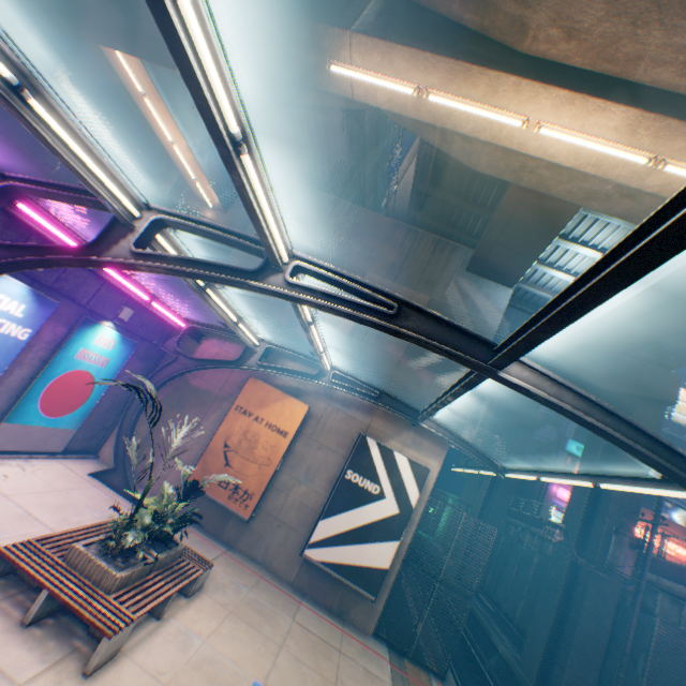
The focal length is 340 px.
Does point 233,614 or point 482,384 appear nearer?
point 233,614

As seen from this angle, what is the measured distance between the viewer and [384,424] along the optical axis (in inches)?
521

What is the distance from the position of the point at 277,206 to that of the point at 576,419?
623 inches

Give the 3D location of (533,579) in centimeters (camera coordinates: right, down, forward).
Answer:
(1233, 1532, 2223)

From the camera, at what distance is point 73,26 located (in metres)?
12.1

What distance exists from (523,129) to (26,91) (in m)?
8.32

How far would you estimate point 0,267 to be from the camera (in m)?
5.96

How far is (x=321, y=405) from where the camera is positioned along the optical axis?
536 inches

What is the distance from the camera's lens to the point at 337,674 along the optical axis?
8383 millimetres

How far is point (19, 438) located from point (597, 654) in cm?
2258

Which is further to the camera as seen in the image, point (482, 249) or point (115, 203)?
point (482, 249)

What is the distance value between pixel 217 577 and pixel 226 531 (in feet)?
8.86

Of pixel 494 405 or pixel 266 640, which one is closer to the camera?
pixel 266 640

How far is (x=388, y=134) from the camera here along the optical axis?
15.4m

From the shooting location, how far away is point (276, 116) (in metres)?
13.3

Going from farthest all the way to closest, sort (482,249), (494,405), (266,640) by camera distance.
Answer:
(494,405) → (482,249) → (266,640)

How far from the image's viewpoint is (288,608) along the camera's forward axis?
10164 mm

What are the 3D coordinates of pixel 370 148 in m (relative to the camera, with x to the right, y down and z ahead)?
(1.13, -8.07, 14.23)

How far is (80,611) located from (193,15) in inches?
315

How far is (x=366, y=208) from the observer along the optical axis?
17156 millimetres

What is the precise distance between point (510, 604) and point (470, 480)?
19.3 metres

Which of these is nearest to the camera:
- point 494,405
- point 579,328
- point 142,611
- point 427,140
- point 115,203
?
point 115,203

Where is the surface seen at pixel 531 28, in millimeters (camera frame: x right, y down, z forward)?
(3498, -5851, 6379)
